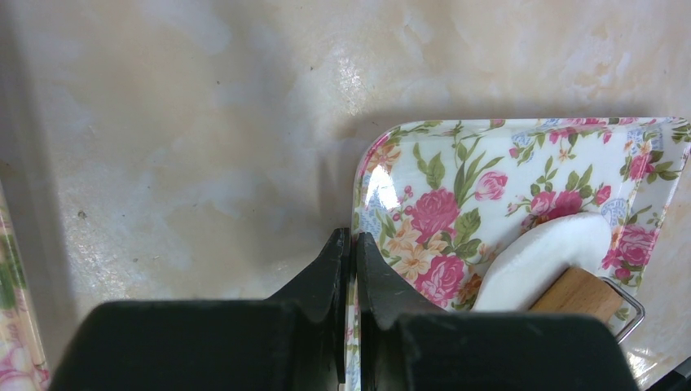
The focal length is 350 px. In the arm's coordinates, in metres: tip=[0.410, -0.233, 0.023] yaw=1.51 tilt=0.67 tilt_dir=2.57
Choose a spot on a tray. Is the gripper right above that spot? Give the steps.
Tray: pixel (464, 181)
Going straight down, the gripper lands at: (347, 237)
Gap right in the picture: about 0.057 m
Gap up in the picture: about 0.020 m
Picture right, in the arm's axes = (cos(yaw), sin(yaw)) = (cos(1.51), sin(1.51)) = (0.061, 0.998)
Picture up, in the arm's axes = (-sin(yaw), cos(yaw)) = (-0.998, 0.061)
Move = gap right * picture right + gap up * picture up = 0.057 * (0.061, 0.998) + 0.020 * (-0.998, 0.061) = (-0.016, 0.058) m
New position = tip + move = (0.410, -0.233) + (-0.016, 0.058) = (0.394, -0.175) m
Distance to move = sqrt((-0.016)^2 + 0.058^2) = 0.060 m
Lined up (within 0.02 m)? 0.060 >= 0.02, so no
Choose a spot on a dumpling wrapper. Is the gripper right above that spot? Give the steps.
Dumpling wrapper: pixel (565, 243)
Going straight down, the gripper lands at: (347, 237)
Gap right in the picture: about 0.131 m
Gap up in the picture: about -0.021 m
Picture right, in the arm's axes = (cos(yaw), sin(yaw)) = (cos(1.51), sin(1.51)) = (0.061, 0.998)
Picture up, in the arm's axes = (-sin(yaw), cos(yaw)) = (-0.998, 0.061)
Move = gap right * picture right + gap up * picture up = 0.131 * (0.061, 0.998) + (-0.021) * (-0.998, 0.061) = (0.029, 0.129) m
New position = tip + move = (0.410, -0.233) + (0.029, 0.129) = (0.439, -0.104) m
Distance to move = sqrt(0.029^2 + 0.129^2) = 0.132 m
Lined up (within 0.02 m)? 0.132 >= 0.02, so no
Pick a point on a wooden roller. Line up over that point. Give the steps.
Wooden roller: pixel (579, 293)
Going straight down, the gripper lands at: (347, 237)
Gap right in the picture: about 0.135 m
Gap up in the picture: about -0.049 m
Picture right, in the arm's axes = (cos(yaw), sin(yaw)) = (cos(1.51), sin(1.51)) = (0.061, 0.998)
Picture up, in the arm's axes = (-sin(yaw), cos(yaw)) = (-0.998, 0.061)
Move = gap right * picture right + gap up * picture up = 0.135 * (0.061, 0.998) + (-0.049) * (-0.998, 0.061) = (0.057, 0.132) m
New position = tip + move = (0.410, -0.233) + (0.057, 0.132) = (0.467, -0.101) m
Distance to move = sqrt(0.057^2 + 0.132^2) = 0.144 m
Lined up before the move (within 0.02 m)? 0.144 >= 0.02, so no
